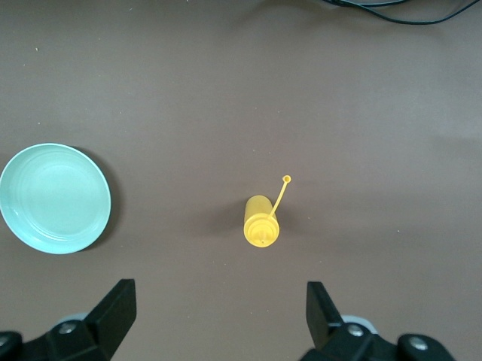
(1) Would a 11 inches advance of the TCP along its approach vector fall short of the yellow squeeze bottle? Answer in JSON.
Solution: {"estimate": false}
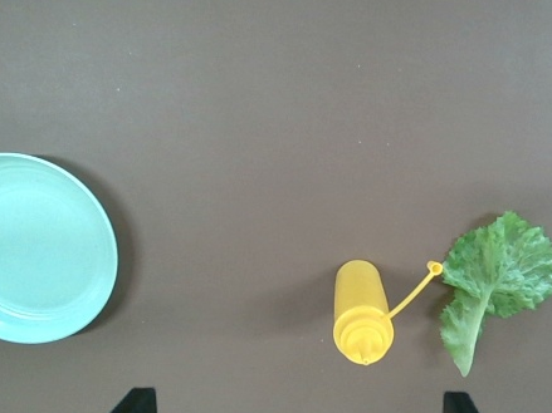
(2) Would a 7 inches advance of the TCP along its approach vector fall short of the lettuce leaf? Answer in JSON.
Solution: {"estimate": true}
